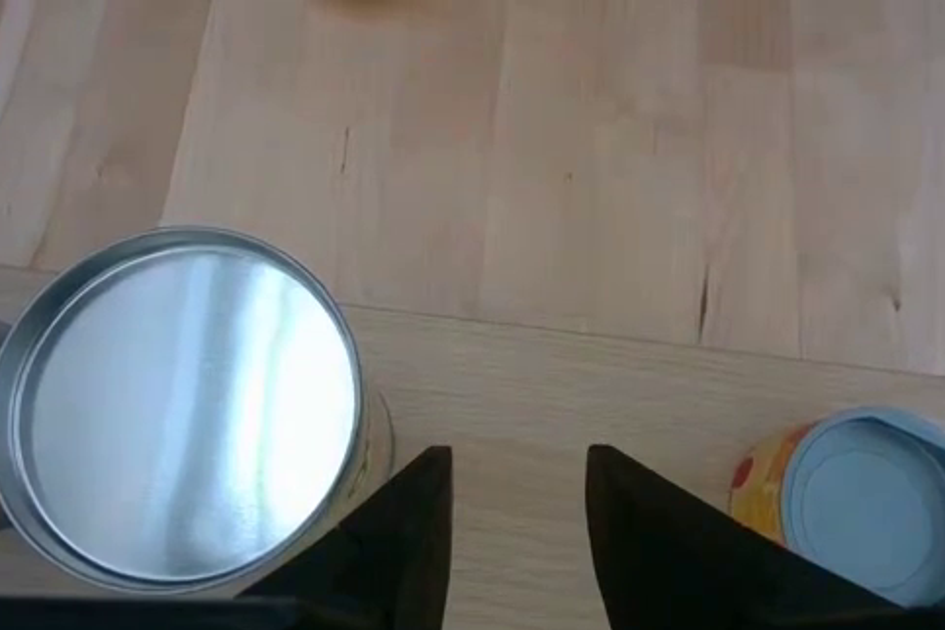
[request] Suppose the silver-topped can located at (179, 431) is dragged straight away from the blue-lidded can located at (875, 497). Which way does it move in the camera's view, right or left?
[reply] left
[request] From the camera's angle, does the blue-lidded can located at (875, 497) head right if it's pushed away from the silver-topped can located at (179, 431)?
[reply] yes
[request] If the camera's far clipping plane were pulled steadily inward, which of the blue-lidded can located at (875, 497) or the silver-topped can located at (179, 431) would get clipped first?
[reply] the blue-lidded can
